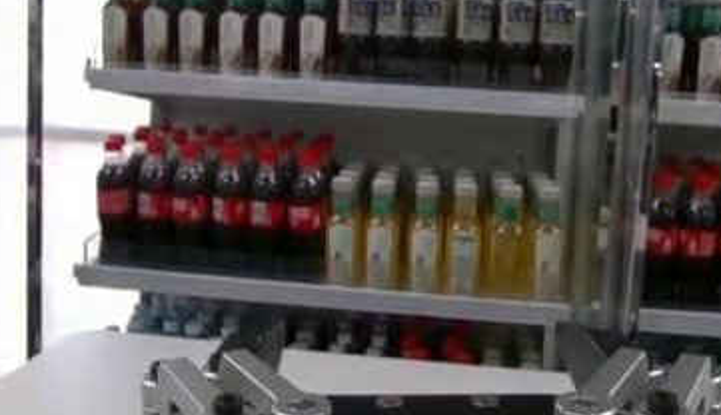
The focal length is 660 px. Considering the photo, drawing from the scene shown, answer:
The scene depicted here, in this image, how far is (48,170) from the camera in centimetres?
193.3

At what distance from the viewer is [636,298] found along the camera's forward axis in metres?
1.01

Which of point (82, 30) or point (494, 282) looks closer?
point (494, 282)

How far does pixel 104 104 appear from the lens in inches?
73.93

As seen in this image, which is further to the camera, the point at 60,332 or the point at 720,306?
the point at 60,332

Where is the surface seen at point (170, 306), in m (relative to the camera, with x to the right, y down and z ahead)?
(-0.400, 0.207, 1.420)

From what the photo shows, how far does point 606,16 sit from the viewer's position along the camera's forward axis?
39.99 inches

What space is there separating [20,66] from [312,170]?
3.903ft

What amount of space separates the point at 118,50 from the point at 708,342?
126.9 centimetres

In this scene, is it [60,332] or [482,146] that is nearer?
[482,146]

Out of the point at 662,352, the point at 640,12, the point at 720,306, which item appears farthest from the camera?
the point at 662,352

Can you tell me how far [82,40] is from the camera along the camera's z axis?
184.1 cm

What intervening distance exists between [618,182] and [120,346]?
72.9 centimetres

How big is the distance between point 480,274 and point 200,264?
501 mm

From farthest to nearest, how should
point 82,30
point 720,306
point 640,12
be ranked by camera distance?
point 82,30, point 720,306, point 640,12

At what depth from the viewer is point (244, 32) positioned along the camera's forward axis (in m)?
1.16

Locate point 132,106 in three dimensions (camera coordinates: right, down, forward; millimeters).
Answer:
(-638, -285, 1859)

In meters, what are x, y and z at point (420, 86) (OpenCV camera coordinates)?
(0.102, -0.205, 1.108)

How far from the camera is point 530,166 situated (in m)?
1.44

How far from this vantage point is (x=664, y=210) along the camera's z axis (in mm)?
1101

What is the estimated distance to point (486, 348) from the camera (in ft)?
4.31

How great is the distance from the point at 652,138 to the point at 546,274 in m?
0.29

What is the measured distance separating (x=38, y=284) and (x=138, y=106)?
2.719 feet
